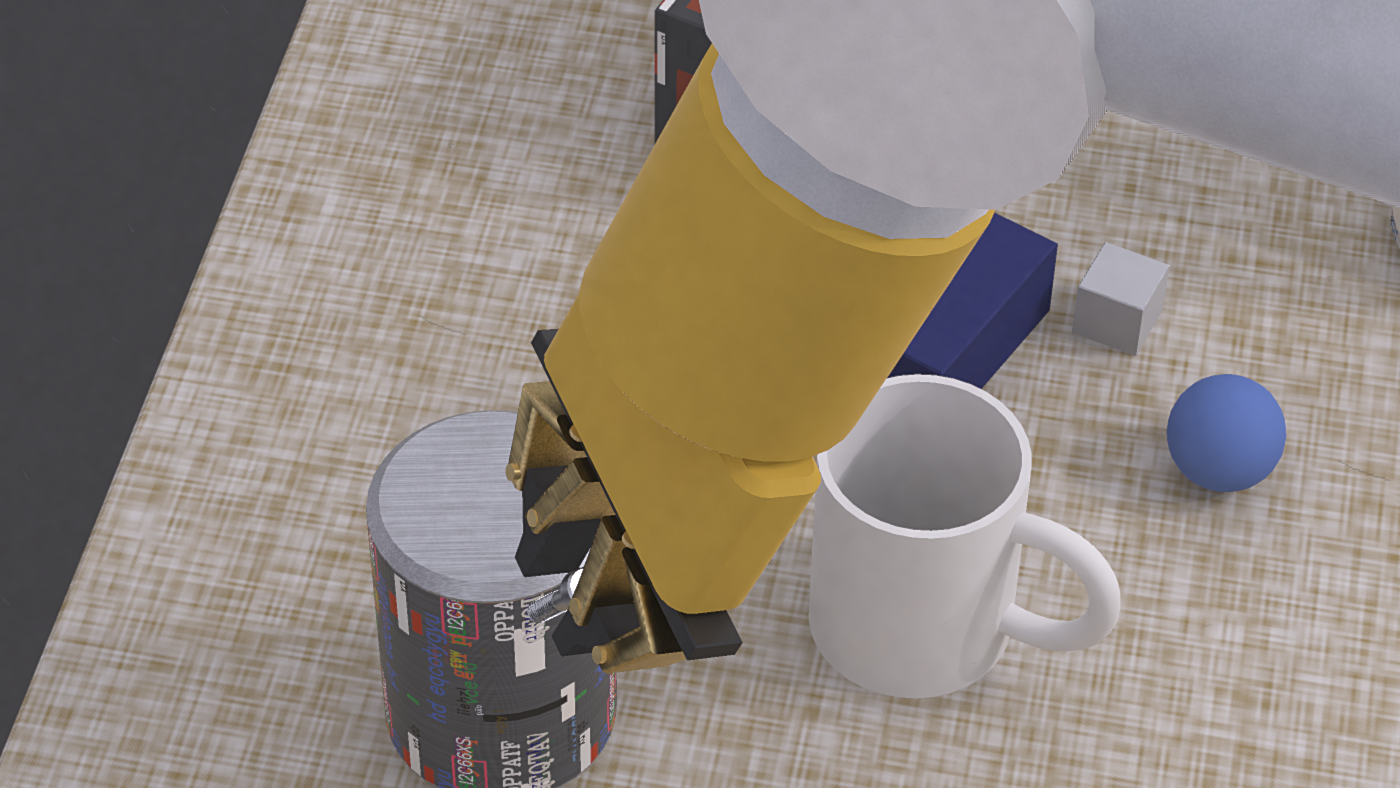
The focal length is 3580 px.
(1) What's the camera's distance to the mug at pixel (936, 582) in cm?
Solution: 110.8 cm.
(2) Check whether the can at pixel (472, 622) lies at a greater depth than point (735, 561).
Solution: Yep.
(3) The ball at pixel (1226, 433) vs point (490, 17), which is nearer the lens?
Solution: The ball at pixel (1226, 433).
